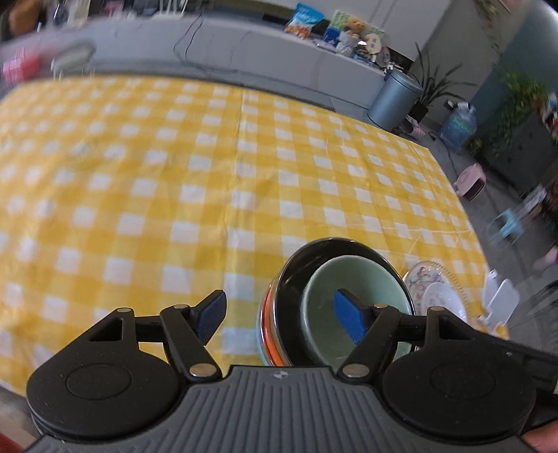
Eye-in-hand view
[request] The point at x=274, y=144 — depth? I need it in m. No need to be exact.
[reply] ~0.38 meters
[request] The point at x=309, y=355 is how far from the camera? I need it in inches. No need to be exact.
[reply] ~5 inches
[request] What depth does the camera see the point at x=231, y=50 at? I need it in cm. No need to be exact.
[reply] ~122 centimeters
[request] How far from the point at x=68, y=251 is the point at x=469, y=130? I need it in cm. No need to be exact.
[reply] ~249 centimeters
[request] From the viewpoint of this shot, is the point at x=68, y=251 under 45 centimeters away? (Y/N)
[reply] Y
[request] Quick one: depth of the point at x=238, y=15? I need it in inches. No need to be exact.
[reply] ~47 inches
